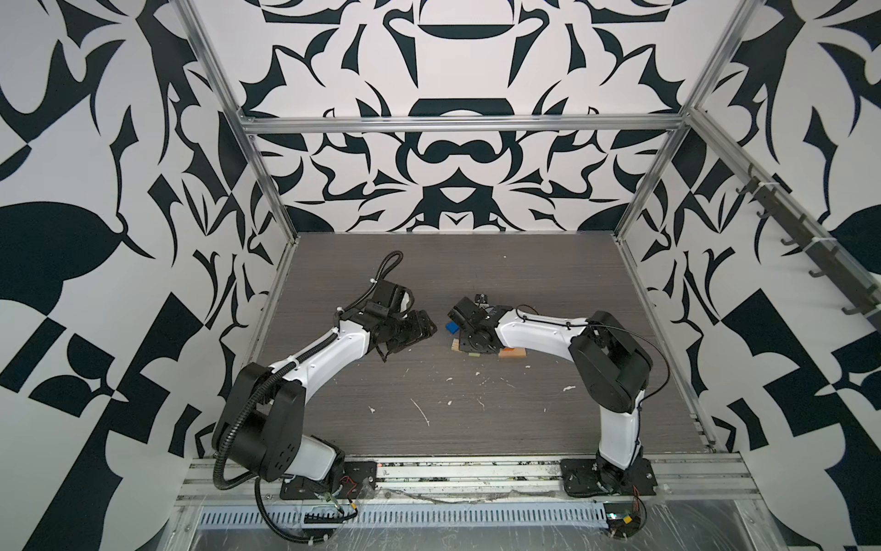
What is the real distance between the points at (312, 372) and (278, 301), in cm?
69.3
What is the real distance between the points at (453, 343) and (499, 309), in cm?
27.8
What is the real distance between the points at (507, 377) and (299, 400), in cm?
58.6
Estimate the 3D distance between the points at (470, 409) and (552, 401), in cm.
20.5
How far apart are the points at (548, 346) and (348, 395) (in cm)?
54.1
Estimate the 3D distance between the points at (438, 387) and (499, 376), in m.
0.16
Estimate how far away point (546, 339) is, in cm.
58.4
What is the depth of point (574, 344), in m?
0.52
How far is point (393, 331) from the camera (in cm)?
73.7
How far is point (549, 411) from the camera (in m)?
0.85
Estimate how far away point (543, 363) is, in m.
0.93
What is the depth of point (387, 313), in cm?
69.4
